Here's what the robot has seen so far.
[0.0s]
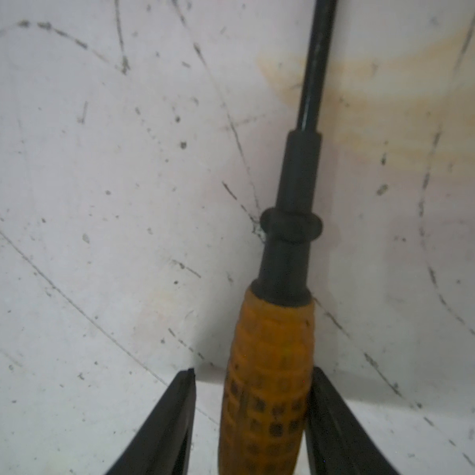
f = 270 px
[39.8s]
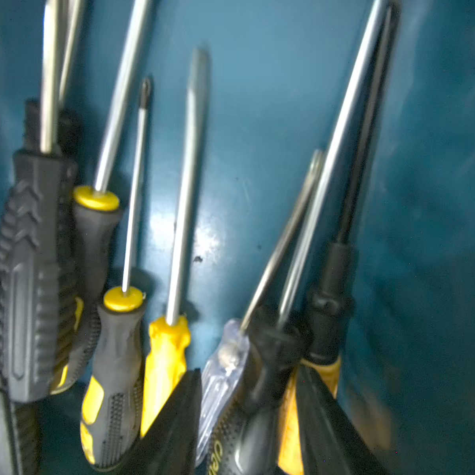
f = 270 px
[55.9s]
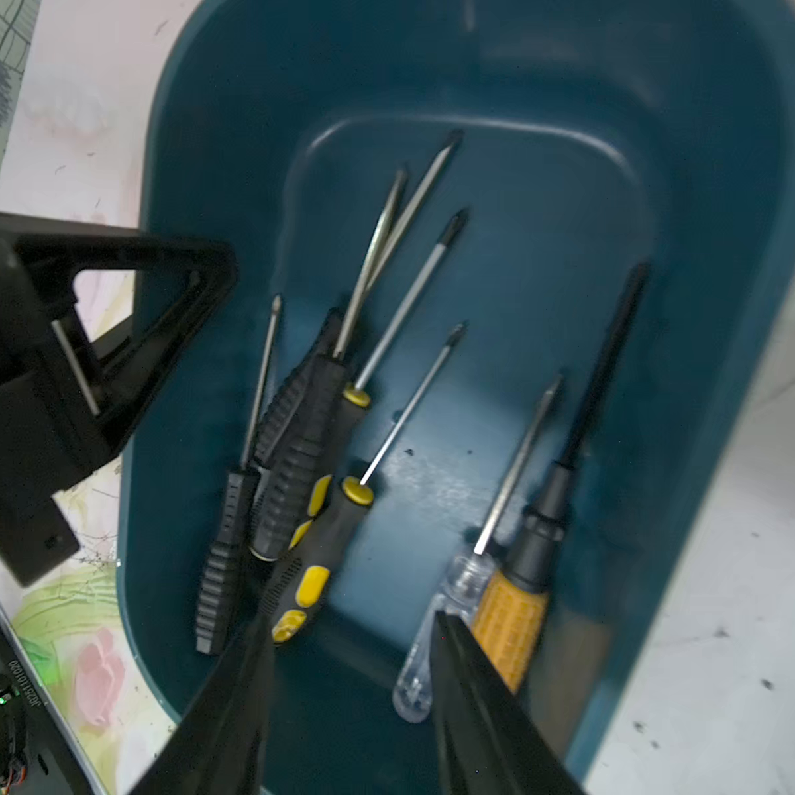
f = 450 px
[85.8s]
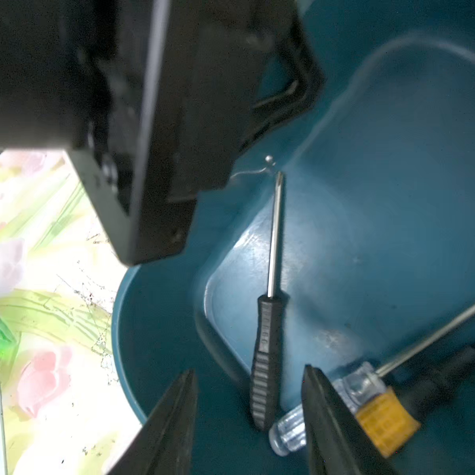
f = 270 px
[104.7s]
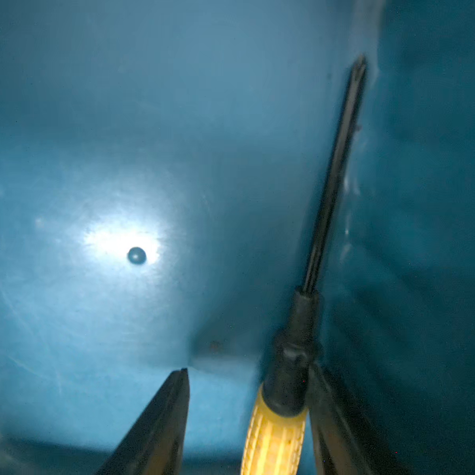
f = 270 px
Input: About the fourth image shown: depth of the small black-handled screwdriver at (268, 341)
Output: 6.3 inches or so.
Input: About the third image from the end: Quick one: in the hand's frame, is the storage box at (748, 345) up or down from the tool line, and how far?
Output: Jog 2.2 inches up.
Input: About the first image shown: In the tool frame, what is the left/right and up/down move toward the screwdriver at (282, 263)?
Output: Approximately 0.4 inches to the right and 2.0 inches up.
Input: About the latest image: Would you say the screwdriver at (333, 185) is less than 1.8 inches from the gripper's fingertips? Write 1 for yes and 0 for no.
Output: 0
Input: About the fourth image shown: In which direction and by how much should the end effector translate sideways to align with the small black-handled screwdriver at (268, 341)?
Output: About 0.5 inches to the right.
